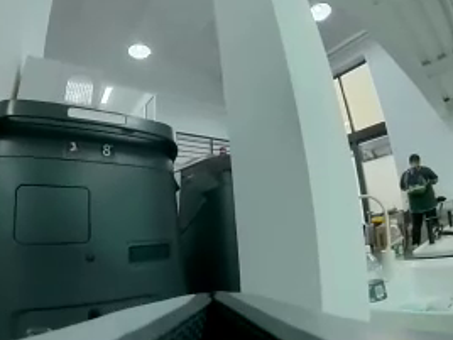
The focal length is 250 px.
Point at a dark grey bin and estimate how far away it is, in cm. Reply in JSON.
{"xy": [70, 234], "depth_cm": 48.6}
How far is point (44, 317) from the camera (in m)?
0.42
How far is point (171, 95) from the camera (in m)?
6.22
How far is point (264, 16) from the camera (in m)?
0.59
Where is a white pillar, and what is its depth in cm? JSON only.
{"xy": [274, 114], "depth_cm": 55.3}
